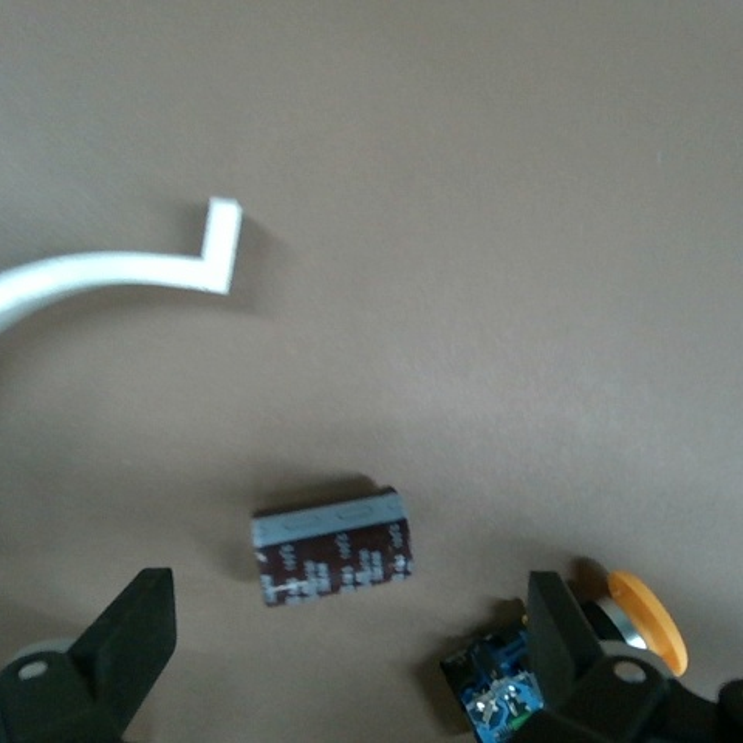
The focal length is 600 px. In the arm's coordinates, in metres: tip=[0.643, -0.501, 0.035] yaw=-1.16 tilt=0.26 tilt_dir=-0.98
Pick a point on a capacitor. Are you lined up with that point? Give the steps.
Capacitor: at (333, 547)
Going straight down, the gripper lands at: (340, 583)
Error right in the picture ≈ -0.002 m
Error up in the picture ≈ 0.011 m
Picture right, in the arm's axes = (cos(yaw), sin(yaw)) = (cos(-1.16), sin(-1.16)) = (0.399, -0.917)
Picture up, in the arm's axes = (-sin(yaw), cos(yaw)) = (0.917, 0.399)
Move = error right × picture right + error up × picture up = -0.002 × (0.399, -0.917) + 0.011 × (0.917, 0.399) = (0.009, 0.006) m
New position = tip + move = (0.643, -0.501) + (0.009, 0.006) = (0.652, -0.495) m
Length of the move = √(0.009² + 0.006²) = 0.011 m
Lined up (within 0.02 m)? 0.011 < 0.02, so yes
